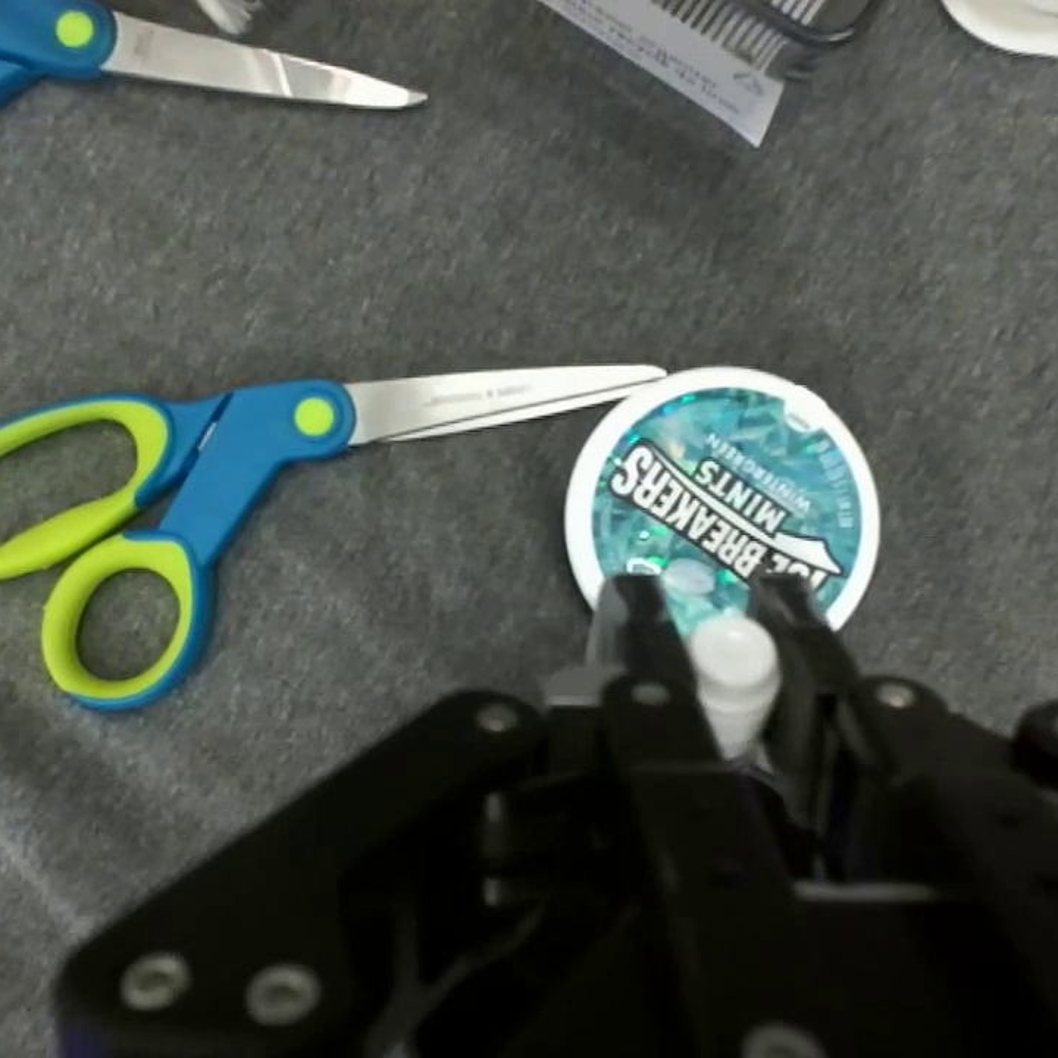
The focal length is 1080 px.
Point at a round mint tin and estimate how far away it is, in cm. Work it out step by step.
Position in the image: (725, 470)
Opposite edges: (563, 504), (877, 495)
Size in pixels = √((877 - 563)² + (504 - 495)²) = 314 px
Real size ≈ 7.8 cm
Depth = focal length · real size / size in pixels = 1080 · 7.8 / 314 = 26.8 cm
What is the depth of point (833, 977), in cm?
7.6
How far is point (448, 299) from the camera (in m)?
0.291
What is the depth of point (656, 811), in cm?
9.7
